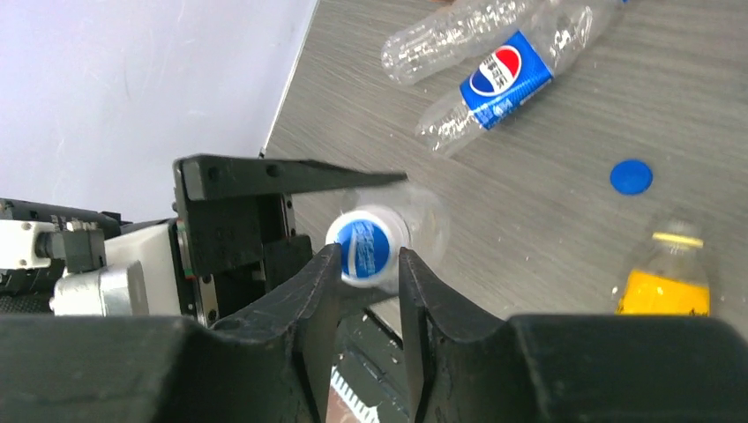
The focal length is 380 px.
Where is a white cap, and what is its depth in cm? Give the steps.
Location: (370, 229)
Edge pixels: (355, 209), (387, 283)
Size in the image = √((387 - 355)² + (283 - 209)²) = 81 px
Physical size ≈ 3.3 cm
Distance = focal length · physical size / size in the image = 380 · 3.3 / 81 = 15.5 cm
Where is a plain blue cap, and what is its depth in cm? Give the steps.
Location: (632, 172)
Edge pixels: (631, 159), (631, 195)
Size in the image = 195 - 159 = 36 px
Physical size ≈ 3.0 cm
Distance = focal length · physical size / size in the image = 380 · 3.0 / 36 = 31.7 cm
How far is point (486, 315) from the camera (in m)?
0.08
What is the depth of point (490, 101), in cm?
36.8
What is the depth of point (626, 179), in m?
0.32
